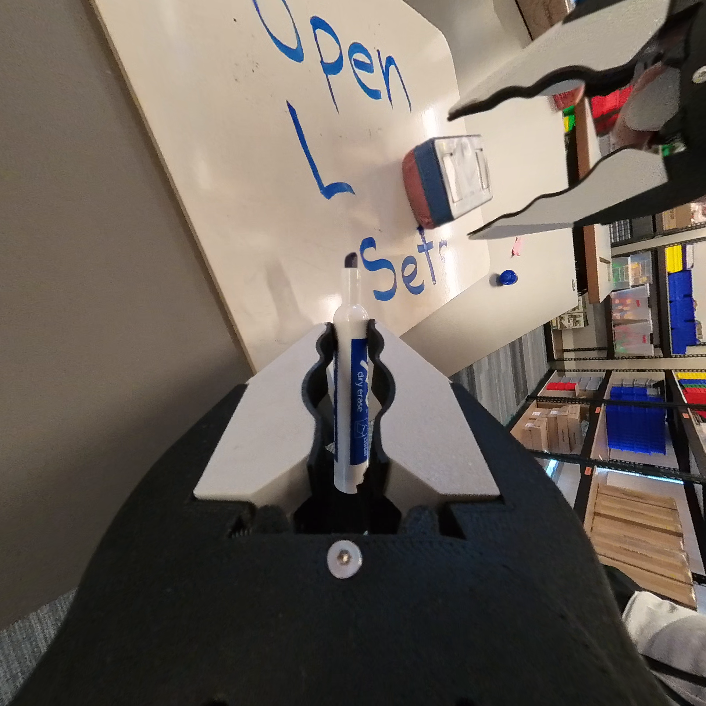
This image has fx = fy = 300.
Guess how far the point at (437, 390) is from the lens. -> 92 mm
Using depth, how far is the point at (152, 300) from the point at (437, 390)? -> 100 mm
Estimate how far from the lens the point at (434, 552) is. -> 51 mm
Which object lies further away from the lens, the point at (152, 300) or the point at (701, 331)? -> The point at (701, 331)
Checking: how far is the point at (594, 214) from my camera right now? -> 172 mm
